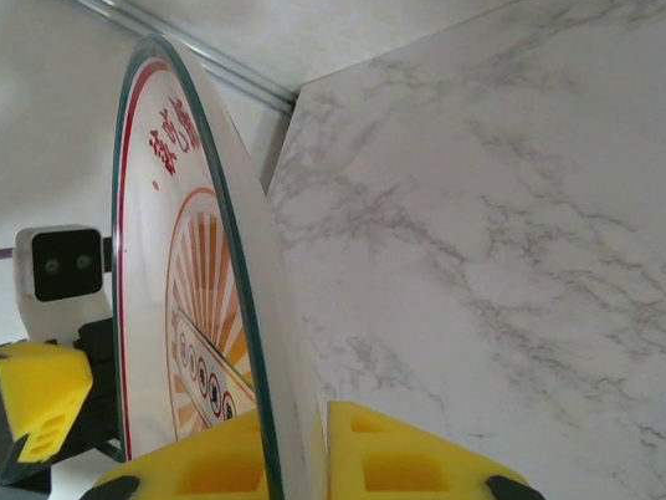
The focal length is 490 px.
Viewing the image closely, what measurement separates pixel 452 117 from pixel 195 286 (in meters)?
0.365

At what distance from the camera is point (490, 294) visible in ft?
1.196

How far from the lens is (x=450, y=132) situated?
0.450 metres

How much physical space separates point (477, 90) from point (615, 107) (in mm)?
132

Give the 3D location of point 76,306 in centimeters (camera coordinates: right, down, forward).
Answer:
(-15.3, 3.4, 28.4)

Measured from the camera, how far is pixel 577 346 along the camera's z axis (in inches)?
11.97

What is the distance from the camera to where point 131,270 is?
188 mm

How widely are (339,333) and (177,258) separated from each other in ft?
1.128

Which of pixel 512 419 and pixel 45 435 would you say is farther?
pixel 512 419

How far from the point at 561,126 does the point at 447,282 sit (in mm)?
143

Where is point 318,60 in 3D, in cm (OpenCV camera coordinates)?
(-1.9, -25.3, 64.5)

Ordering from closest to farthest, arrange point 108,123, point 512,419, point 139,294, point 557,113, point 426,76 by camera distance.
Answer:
point 139,294
point 512,419
point 557,113
point 426,76
point 108,123

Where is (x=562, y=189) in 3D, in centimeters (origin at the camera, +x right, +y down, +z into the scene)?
(15.8, -4.2, 34.3)

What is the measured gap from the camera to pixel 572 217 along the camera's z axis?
1.087ft

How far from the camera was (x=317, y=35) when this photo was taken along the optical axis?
1.914 ft

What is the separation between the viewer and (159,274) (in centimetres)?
17.6

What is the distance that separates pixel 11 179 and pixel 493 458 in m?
0.627

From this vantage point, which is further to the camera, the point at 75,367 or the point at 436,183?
the point at 436,183

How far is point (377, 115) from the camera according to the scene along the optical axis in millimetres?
554

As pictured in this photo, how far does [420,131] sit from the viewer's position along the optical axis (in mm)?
483

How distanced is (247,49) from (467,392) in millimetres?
541

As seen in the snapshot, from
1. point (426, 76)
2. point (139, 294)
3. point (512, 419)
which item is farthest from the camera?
point (426, 76)

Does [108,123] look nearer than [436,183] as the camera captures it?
No
